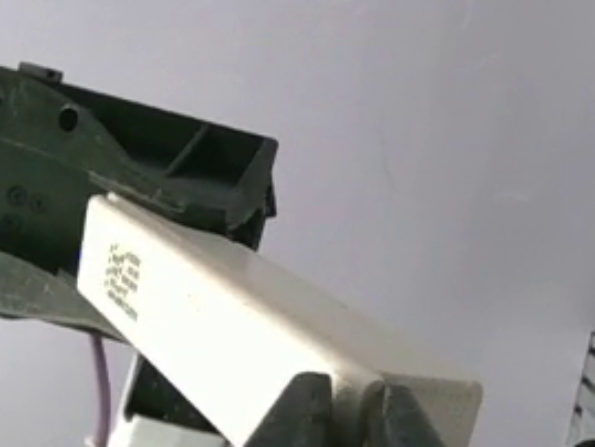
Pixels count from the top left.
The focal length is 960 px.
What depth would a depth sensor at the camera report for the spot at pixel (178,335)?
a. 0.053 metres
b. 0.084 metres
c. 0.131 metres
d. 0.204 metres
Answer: d
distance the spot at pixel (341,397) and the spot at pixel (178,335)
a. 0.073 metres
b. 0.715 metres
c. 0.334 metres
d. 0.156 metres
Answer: a
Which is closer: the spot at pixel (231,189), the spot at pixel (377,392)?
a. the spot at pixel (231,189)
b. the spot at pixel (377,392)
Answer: b
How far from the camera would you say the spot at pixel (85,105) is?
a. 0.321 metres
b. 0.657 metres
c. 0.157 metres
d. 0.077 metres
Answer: a
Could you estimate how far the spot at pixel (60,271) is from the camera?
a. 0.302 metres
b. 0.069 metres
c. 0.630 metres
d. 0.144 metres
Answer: a
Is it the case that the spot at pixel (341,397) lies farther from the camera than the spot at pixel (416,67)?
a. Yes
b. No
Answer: b
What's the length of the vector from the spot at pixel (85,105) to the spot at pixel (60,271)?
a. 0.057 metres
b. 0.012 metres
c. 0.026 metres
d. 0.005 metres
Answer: a
